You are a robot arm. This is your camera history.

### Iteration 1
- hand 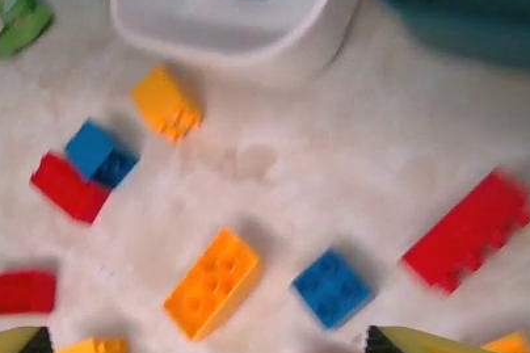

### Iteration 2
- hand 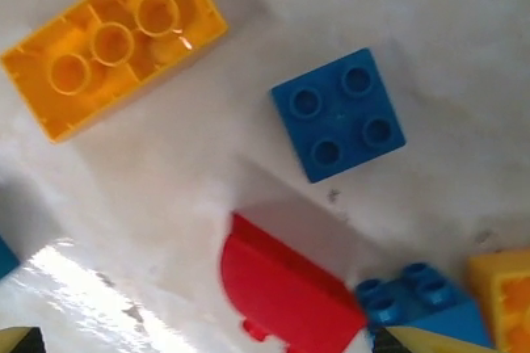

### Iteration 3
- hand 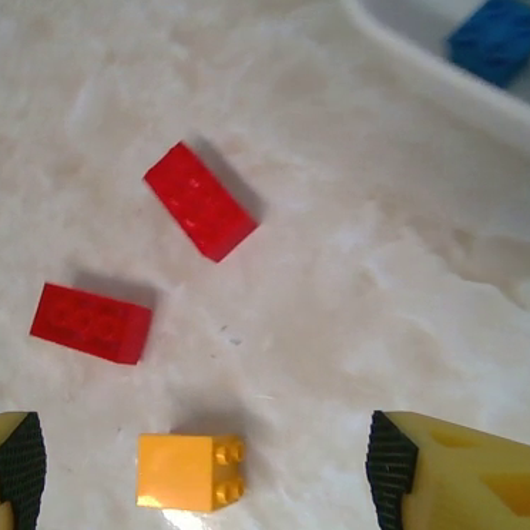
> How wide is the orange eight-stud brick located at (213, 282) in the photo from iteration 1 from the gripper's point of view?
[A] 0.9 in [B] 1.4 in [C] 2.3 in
B
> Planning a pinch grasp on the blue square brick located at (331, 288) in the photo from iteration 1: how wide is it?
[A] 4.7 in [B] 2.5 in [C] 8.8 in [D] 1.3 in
D
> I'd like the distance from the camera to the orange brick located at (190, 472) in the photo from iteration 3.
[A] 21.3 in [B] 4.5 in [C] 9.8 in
C
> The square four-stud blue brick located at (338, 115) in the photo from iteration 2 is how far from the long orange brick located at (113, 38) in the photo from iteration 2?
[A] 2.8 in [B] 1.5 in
A
